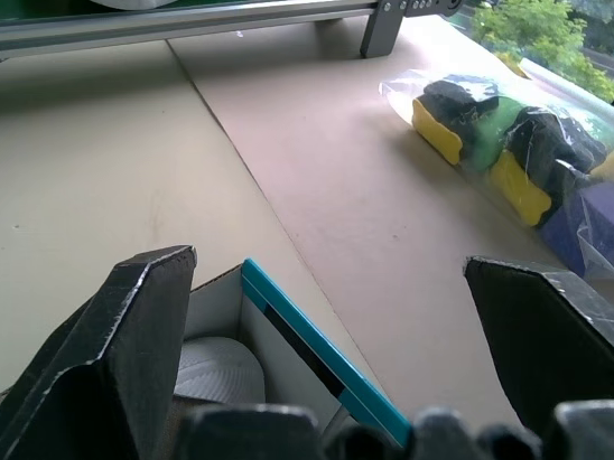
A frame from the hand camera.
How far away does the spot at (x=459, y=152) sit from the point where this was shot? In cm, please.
37.5

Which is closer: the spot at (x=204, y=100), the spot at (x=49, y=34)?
spot at (x=49, y=34)

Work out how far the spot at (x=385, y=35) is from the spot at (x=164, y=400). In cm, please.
47.3

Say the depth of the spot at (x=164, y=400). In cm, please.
7.6

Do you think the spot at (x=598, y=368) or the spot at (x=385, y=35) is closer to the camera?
spot at (x=598, y=368)

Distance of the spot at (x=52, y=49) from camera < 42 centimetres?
Yes.

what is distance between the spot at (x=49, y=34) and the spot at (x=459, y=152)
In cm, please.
31.3

